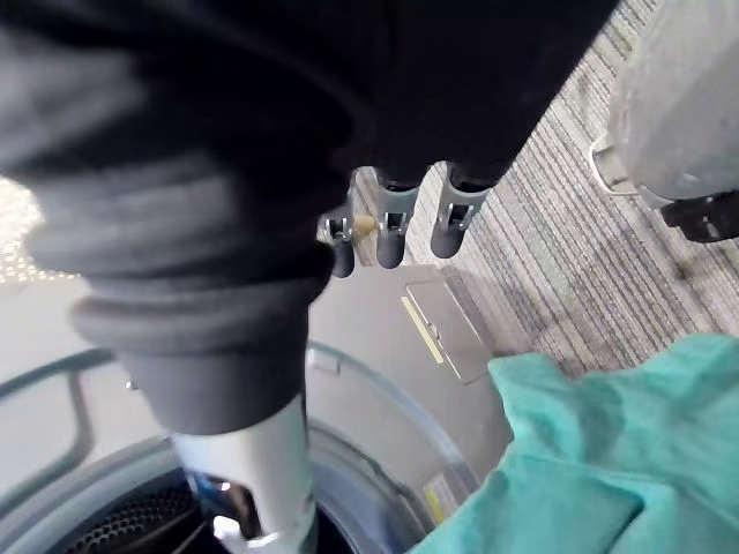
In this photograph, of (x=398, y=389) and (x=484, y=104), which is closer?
(x=484, y=104)

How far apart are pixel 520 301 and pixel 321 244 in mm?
482

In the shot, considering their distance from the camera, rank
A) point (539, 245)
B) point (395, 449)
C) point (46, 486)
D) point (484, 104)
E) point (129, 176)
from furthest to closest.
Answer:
point (539, 245), point (395, 449), point (46, 486), point (484, 104), point (129, 176)

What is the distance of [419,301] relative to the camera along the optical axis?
46.7 cm

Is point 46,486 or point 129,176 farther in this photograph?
point 46,486

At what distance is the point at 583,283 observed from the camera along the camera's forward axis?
432mm

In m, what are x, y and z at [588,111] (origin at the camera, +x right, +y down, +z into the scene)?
(0.273, -0.216, 0.415)

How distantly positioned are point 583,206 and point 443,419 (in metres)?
0.308

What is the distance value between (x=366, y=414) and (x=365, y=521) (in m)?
0.083

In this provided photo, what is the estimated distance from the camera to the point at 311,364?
0.314 meters

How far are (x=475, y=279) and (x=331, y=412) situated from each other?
32.1cm

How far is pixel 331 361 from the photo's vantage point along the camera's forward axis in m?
0.329

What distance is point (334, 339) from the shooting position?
342 millimetres

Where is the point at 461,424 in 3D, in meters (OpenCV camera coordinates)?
(0.113, 0.150, 0.391)

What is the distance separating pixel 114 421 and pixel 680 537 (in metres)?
0.276

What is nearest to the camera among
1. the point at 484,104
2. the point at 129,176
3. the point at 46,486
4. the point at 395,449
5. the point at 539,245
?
the point at 129,176

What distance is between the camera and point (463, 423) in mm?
394

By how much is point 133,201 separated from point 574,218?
0.494 m

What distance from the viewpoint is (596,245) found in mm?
419

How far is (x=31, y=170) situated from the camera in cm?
4.1

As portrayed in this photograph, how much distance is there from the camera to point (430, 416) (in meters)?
0.370

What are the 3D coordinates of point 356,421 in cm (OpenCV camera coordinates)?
(-0.4, 11.8, 31.5)

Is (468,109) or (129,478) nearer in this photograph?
(468,109)
